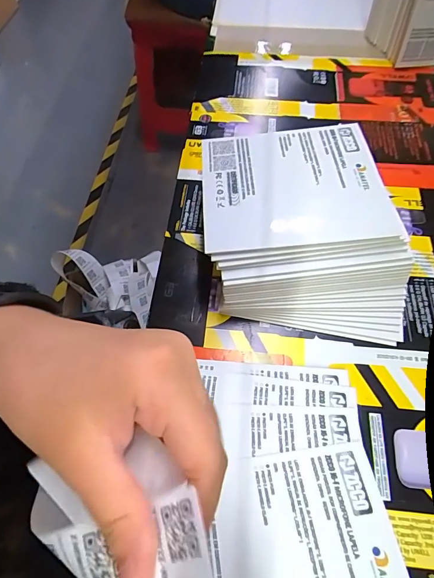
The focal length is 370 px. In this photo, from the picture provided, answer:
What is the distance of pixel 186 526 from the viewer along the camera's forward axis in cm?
11.9

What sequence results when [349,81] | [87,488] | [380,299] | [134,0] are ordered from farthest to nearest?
[134,0] → [349,81] → [380,299] → [87,488]

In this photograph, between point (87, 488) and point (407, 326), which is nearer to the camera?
point (87, 488)

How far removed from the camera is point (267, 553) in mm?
177

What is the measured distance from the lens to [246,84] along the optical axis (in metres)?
0.408

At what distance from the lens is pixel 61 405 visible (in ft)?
0.413

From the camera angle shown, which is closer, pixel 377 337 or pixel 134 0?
pixel 377 337

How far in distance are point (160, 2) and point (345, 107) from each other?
3.831ft

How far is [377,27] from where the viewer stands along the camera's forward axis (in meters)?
0.417

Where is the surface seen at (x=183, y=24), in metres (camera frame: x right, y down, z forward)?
(-0.110, -0.863, 1.203)

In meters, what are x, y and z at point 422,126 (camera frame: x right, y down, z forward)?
(0.196, -0.155, 0.354)

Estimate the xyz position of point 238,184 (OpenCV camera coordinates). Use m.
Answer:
(0.015, -0.073, 0.261)

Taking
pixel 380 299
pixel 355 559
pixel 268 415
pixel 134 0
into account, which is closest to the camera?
pixel 355 559

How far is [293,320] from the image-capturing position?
0.255m

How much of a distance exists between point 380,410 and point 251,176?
0.176 meters

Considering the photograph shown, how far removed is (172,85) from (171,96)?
5.2cm

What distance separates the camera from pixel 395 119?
361 mm

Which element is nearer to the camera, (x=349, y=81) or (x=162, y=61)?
(x=349, y=81)

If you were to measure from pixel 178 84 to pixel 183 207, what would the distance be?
4.299 feet

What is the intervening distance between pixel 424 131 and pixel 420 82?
7.5 centimetres

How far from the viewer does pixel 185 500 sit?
0.121 metres

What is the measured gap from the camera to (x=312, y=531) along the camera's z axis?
18.1cm

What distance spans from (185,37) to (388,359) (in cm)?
133.8
